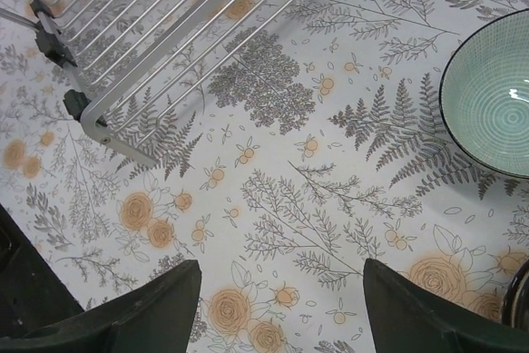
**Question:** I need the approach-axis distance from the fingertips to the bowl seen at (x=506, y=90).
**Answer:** The bowl seen at (x=506, y=90): 15.7 centimeters.

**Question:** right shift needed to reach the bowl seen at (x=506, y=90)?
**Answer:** yes

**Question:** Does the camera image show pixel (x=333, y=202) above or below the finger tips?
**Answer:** Pixel (x=333, y=202) appears above the finger tips in the camera image.

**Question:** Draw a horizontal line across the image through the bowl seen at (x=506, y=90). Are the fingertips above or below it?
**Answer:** In the image, the fingertips are below the bowl seen at (x=506, y=90).

